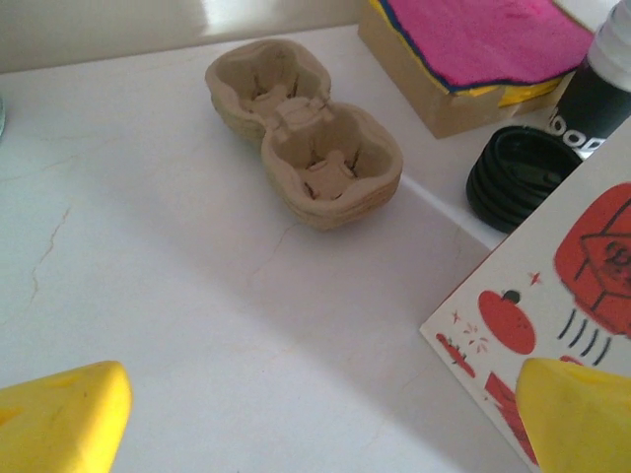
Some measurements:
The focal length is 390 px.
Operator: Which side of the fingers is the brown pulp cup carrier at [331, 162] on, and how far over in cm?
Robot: right: 1.1
